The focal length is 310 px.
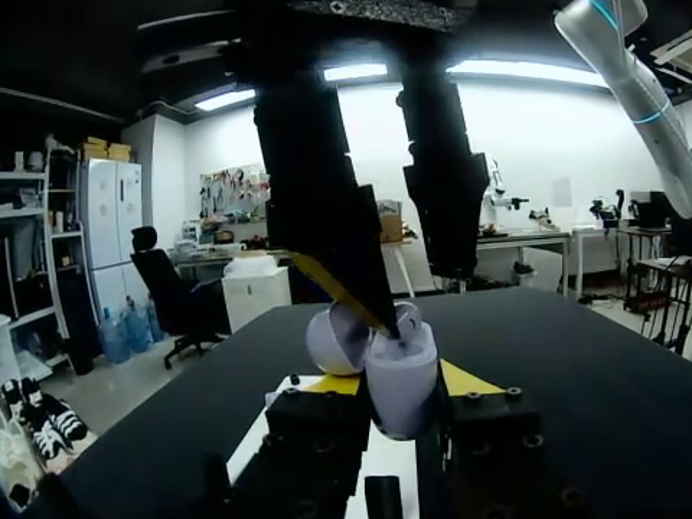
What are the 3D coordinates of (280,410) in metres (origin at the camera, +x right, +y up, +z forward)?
(-0.021, -0.044, 0.082)

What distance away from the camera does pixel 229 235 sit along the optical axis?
337.8cm

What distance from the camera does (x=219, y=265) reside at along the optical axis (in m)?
3.435

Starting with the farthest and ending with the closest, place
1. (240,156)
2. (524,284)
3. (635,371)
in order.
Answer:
(240,156)
(524,284)
(635,371)

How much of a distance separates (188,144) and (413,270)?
335.3 centimetres

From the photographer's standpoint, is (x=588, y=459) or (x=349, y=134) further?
(x=349, y=134)

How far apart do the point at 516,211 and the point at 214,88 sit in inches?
140.76

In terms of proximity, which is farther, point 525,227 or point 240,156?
point 240,156

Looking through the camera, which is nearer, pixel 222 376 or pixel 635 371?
pixel 635 371

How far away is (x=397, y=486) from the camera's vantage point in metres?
0.140

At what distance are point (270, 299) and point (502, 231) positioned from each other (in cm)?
192.6

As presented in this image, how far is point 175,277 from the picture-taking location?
188.5 centimetres

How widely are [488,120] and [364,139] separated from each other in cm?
135.0

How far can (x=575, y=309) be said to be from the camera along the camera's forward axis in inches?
17.60

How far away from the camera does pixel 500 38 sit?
2.185m

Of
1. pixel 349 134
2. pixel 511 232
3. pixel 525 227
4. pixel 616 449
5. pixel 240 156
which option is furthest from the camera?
pixel 240 156

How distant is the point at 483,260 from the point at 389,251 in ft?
3.234

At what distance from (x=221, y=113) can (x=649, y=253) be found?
5.264 m

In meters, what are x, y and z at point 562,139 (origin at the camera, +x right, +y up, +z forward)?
(2.330, 1.350, 2.532)

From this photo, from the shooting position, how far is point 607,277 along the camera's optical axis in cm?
259.2

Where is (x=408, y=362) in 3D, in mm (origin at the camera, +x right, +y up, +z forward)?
(20, -35, 97)

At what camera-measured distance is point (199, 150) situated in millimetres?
3496

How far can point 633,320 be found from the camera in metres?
1.613
